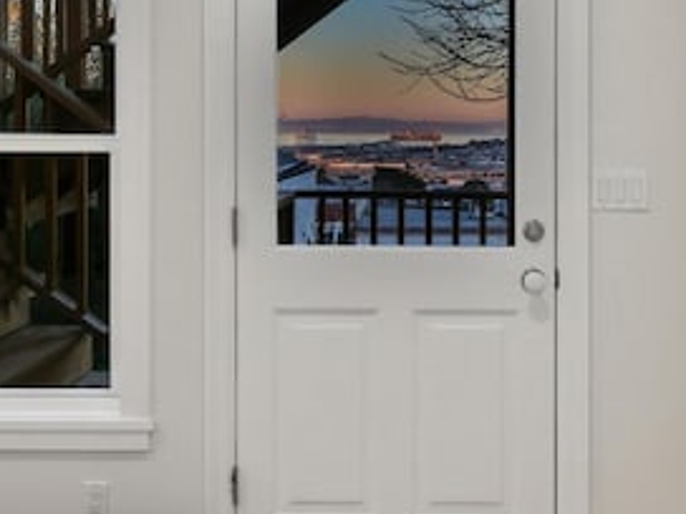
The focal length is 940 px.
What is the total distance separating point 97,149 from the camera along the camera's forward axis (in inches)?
108

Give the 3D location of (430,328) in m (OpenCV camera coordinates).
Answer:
(0.25, 0.20, 2.74)

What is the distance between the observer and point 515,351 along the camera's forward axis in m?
2.74

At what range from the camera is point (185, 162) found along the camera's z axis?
2.68 meters

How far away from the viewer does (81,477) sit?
9.10 ft

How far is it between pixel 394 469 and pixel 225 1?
1.43 metres

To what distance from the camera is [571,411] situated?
2.75m

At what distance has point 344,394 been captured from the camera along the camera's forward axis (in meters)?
2.75

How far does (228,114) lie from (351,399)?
89 centimetres

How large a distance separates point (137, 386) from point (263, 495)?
0.48 meters

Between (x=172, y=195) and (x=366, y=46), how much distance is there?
2.31 ft

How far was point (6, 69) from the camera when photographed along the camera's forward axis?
2758 mm

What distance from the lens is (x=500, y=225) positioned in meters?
2.71

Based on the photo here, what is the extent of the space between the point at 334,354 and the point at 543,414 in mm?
625

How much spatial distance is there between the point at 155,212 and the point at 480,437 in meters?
1.14

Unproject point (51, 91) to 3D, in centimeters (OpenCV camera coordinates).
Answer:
(-87, -50, 276)

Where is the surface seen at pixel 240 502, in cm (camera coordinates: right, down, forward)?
(-30, 70, 278)

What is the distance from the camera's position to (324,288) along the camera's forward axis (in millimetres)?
2730
